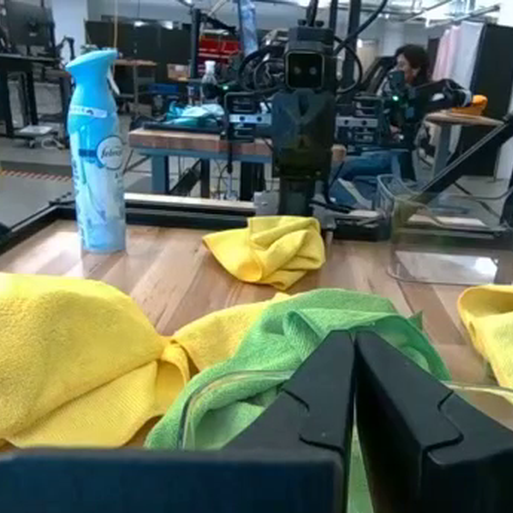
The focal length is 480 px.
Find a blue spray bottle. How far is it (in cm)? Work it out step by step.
Position in the image: (95, 142)
Endpoints: (89, 54), (104, 252)
Size in pixels = √((104 − 89)² + (252 − 54)²) = 199 px
Real size ≈ 23.9 cm
Distance = focal length × real size ÷ size in pixels = 480 × 23.9 ÷ 199 = 57.6 cm
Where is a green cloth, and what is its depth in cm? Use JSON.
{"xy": [298, 320], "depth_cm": 35.4}
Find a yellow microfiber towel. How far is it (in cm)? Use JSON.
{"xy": [30, 362], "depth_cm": 30.1}
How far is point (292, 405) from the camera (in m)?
0.069
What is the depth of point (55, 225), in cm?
70.8
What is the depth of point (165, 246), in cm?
67.1
